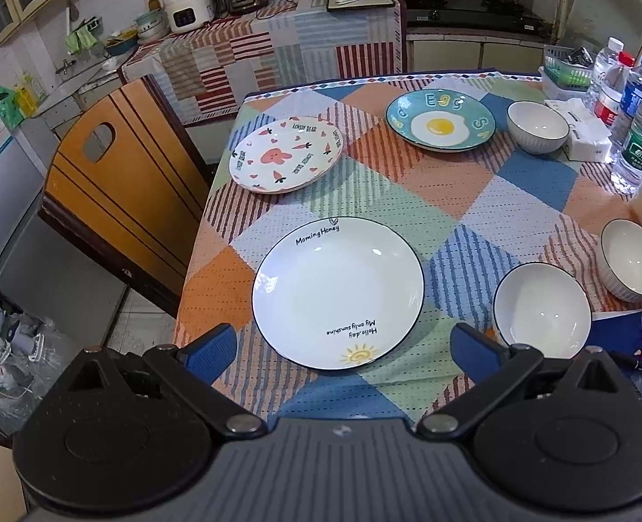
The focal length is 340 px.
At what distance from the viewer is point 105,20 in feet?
4.212

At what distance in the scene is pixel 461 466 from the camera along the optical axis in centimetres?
4.8

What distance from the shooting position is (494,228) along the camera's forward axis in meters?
0.418

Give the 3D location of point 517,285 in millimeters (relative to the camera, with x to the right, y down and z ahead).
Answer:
(217, 30, 328)

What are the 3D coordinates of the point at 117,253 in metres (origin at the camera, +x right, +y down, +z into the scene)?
(-0.371, -0.011, 0.531)

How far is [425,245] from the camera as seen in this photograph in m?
0.425

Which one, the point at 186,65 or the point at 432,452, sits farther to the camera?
the point at 186,65

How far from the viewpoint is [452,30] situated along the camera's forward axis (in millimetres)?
1125

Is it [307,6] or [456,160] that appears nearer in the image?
[456,160]

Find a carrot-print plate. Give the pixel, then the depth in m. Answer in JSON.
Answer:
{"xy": [286, 154], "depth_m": 0.568}

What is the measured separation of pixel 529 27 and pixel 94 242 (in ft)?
5.806

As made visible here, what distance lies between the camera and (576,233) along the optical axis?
0.382 m

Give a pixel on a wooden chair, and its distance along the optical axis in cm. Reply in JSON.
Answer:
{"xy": [115, 185], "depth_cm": 55.1}

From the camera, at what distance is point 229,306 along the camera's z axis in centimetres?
42.8

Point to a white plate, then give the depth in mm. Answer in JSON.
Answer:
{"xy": [338, 291], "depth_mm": 406}

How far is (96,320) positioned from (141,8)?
1.672 metres

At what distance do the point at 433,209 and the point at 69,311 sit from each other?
4.891 feet

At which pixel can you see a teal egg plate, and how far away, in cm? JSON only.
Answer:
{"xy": [441, 121], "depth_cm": 54.9}

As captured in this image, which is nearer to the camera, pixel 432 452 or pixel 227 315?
pixel 432 452

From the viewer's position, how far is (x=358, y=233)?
0.427 m

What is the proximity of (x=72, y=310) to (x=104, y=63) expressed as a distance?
1272 millimetres
